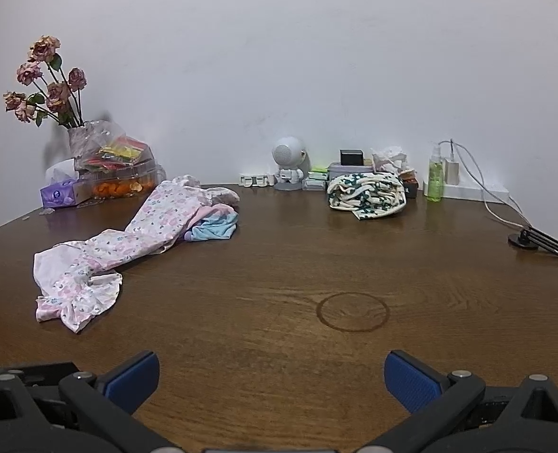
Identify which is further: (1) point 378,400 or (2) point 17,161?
(2) point 17,161

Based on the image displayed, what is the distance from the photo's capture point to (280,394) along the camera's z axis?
25.5 cm

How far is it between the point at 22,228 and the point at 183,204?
56.3 cm

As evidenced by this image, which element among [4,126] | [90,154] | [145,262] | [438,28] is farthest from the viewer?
[4,126]

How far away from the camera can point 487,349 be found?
278 millimetres

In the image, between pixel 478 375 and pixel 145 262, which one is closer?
pixel 478 375

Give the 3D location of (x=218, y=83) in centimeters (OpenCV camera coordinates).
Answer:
(-16.9, -40.9, 94.0)

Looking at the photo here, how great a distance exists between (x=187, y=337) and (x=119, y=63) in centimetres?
104.2

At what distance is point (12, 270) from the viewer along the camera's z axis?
0.528 meters

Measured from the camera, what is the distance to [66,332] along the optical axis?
1.125ft

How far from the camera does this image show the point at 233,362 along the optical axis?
11.64 inches

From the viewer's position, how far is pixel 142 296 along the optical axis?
41.7 cm

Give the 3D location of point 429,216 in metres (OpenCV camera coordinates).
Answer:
(0.295, -0.025, 0.654)

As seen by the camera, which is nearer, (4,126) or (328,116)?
(328,116)

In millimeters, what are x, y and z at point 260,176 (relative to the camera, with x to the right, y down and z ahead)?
(-49, -135, 944)

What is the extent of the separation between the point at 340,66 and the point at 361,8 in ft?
0.558

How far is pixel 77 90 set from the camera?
0.916 metres

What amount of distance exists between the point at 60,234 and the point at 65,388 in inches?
30.27

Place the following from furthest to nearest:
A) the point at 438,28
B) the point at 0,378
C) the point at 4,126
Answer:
the point at 4,126
the point at 438,28
the point at 0,378

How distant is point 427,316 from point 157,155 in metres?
0.966

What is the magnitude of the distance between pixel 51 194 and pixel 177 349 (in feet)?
2.948

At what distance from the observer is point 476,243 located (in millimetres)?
516

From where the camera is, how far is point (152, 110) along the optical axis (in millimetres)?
1029
